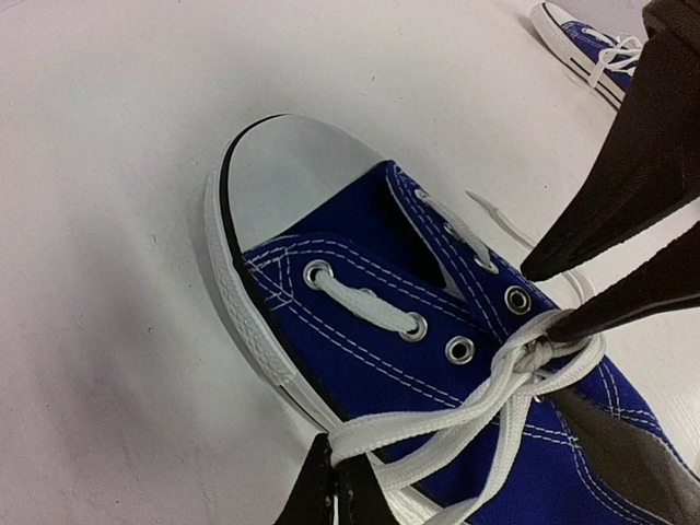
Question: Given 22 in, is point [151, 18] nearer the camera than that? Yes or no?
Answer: Yes.

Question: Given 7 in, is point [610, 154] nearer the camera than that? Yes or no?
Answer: Yes.

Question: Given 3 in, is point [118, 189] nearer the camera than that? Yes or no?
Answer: No.

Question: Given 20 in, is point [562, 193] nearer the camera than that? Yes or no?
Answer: Yes.

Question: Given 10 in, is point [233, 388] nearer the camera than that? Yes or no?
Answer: Yes.

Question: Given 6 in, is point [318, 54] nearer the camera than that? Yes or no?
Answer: No.

